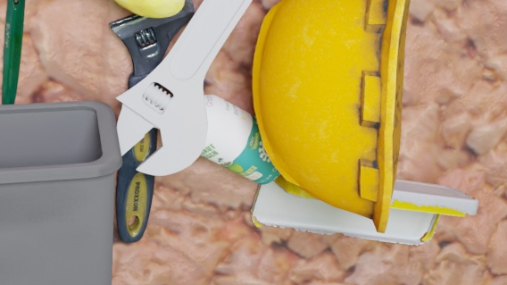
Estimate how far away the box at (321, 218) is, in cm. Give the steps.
Endpoints: (258, 192), (473, 215)
Physical size ≈ 21.6 cm
Size in pixels = sqrt((473 - 258)^2 + (215 - 192)^2) = 216 px
Focal length ≈ 820 px
Distance from the camera = focal length * physical size / size in pixels = 820 * 21.6 / 216 = 82.0 cm
